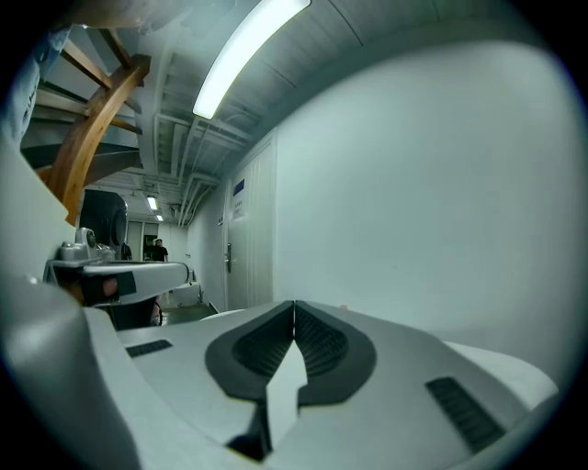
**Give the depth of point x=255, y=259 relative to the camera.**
Approximately 0.824 meters.

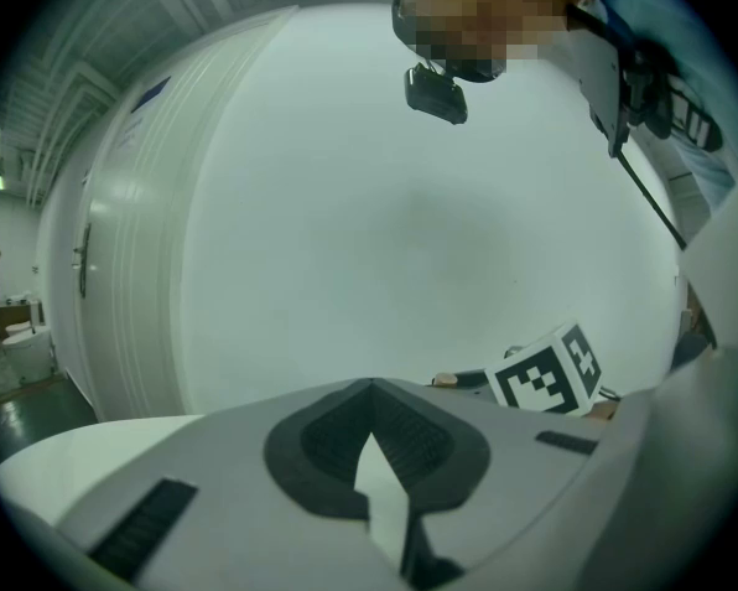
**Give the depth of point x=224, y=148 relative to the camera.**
Approximately 0.265 meters.

